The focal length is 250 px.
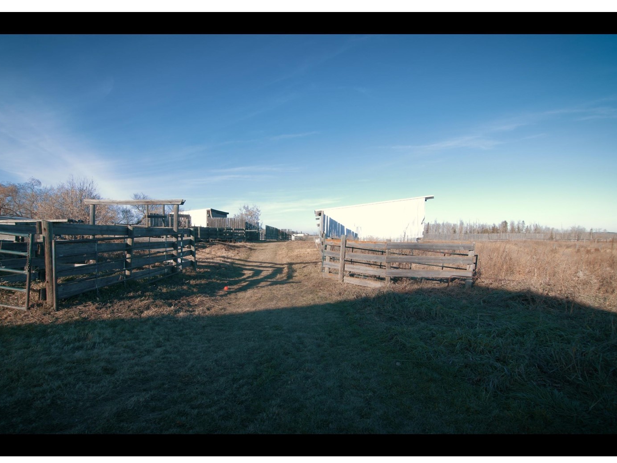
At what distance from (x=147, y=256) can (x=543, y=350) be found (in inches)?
399

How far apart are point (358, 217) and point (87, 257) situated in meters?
19.6

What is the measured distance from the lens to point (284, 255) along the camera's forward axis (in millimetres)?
18937

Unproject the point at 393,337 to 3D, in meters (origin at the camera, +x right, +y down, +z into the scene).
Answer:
(1.57, 2.01, 4.82)

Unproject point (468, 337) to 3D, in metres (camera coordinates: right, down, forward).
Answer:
(2.70, 1.82, 4.47)

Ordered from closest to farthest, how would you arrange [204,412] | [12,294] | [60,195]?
[204,412]
[12,294]
[60,195]

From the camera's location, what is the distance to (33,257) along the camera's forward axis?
5096 millimetres

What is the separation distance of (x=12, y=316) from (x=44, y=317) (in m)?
0.55

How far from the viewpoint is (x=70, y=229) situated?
17.7 feet

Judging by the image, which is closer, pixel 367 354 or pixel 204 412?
pixel 204 412

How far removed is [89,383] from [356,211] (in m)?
22.1

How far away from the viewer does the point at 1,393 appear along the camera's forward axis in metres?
2.53

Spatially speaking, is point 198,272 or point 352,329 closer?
point 352,329

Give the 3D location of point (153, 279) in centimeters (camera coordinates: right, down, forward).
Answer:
(-538, 167, 834)

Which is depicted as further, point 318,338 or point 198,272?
point 198,272

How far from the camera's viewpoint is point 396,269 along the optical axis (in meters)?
8.54

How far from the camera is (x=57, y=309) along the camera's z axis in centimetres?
474

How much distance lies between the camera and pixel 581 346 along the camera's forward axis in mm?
4011

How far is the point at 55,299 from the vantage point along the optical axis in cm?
475

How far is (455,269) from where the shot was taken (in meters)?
9.15

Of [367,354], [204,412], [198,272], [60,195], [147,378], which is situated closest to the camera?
[204,412]

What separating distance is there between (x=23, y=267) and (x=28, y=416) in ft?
20.4

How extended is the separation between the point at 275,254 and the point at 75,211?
1430 cm
